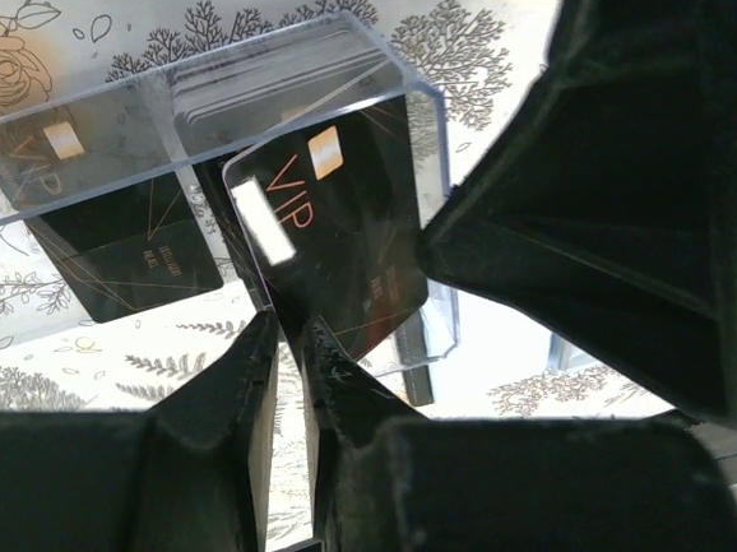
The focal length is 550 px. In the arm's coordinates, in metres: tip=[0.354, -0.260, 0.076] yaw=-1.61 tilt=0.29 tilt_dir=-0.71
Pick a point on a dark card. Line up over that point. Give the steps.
Dark card: pixel (329, 175)
Going straight down, the gripper lands at: (289, 320)
Error right in the image ≈ 0.012 m
Error up in the image ≈ 0.039 m
Image right, in the arm's axes = (cos(yaw), sin(yaw)) = (cos(-1.61), sin(-1.61)) = (-0.039, -0.999)
Image up, in the arm's axes = (-sin(yaw), cos(yaw)) = (0.999, -0.039)
Move = error right × image right + error up × image up = 0.012 × (-0.039, -0.999) + 0.039 × (0.999, -0.039) = (0.038, -0.014) m
Goal = tip + move = (0.354, -0.260) + (0.038, -0.014) = (0.392, -0.274) m
Length of the move = √(0.038² + (-0.014)²) = 0.040 m
Lined up already (within 0.02 m)? 0.040 ≥ 0.02, so no
